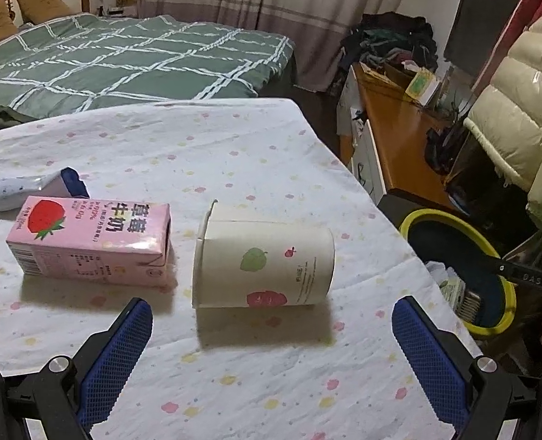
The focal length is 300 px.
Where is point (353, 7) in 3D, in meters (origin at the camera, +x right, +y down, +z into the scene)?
(0.784, -2.003, 2.203)

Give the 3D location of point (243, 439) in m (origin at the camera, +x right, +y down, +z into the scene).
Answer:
(-0.016, 0.127, 0.137)

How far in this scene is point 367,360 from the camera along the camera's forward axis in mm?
189

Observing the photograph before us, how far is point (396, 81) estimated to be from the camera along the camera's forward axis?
5.354 feet

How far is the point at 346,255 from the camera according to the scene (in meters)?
0.260

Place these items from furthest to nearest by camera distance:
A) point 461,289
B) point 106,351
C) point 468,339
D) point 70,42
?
1. point 70,42
2. point 461,289
3. point 468,339
4. point 106,351

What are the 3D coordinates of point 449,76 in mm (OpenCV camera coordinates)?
(1090, -871, 1416)

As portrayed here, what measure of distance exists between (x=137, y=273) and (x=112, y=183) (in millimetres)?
123

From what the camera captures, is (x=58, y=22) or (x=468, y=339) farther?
(x=58, y=22)

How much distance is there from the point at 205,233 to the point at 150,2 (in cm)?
338.9

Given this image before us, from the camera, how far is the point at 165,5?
7.703 ft

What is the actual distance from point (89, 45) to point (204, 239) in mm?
1732

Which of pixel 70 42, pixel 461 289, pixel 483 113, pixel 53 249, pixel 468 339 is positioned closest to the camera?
pixel 53 249

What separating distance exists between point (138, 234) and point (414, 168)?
0.850 metres

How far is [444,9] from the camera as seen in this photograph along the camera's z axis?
1692 mm

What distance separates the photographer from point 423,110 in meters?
1.396

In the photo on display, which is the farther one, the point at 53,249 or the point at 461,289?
the point at 461,289

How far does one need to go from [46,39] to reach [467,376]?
2305 millimetres

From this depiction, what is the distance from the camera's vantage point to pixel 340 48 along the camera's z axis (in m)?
2.464

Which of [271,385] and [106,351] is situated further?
[271,385]

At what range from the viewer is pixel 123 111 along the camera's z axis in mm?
319

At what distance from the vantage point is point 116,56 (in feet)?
3.509

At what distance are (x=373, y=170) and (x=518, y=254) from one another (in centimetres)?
52.2
